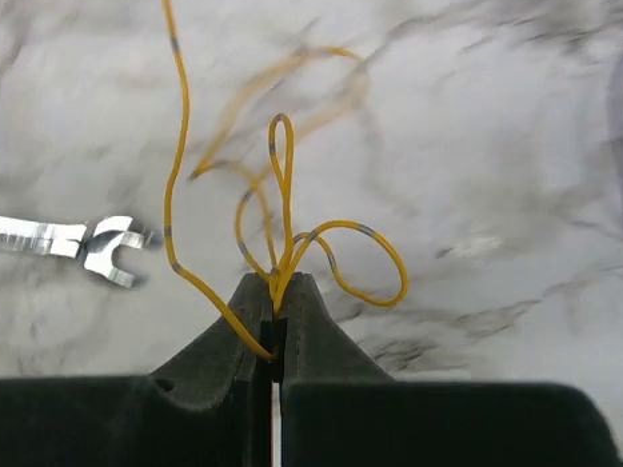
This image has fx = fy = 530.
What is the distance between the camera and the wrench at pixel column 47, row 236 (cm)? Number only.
21
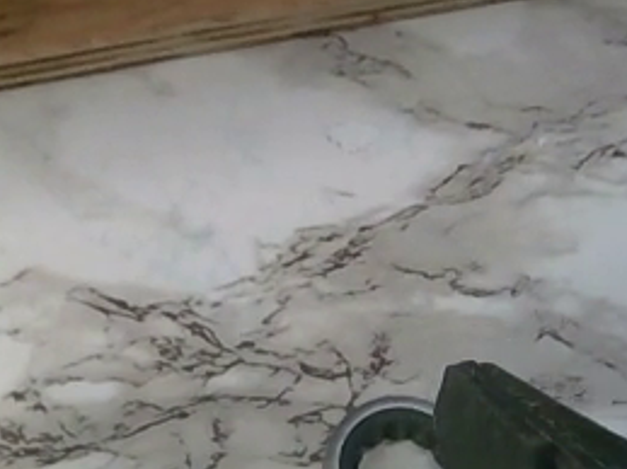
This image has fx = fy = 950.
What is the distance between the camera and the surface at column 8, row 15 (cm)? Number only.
27
